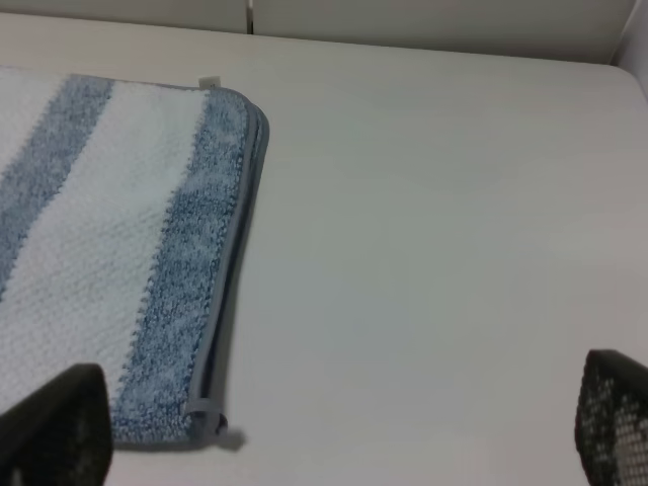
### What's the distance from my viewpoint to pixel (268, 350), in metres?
0.417 m

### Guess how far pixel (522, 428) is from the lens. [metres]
0.393 m

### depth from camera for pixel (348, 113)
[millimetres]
593 mm

